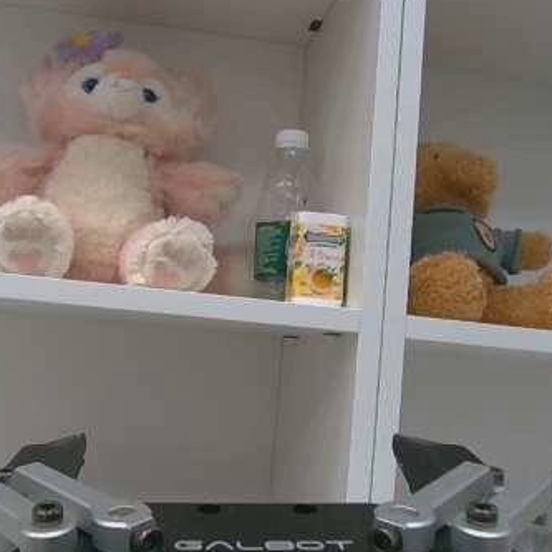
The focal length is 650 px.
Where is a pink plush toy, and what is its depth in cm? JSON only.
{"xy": [111, 203], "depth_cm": 56.8}
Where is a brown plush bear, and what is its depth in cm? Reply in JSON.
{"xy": [466, 259], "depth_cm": 53.3}
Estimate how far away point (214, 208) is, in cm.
60.9
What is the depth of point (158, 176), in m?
0.618
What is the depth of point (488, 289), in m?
0.638
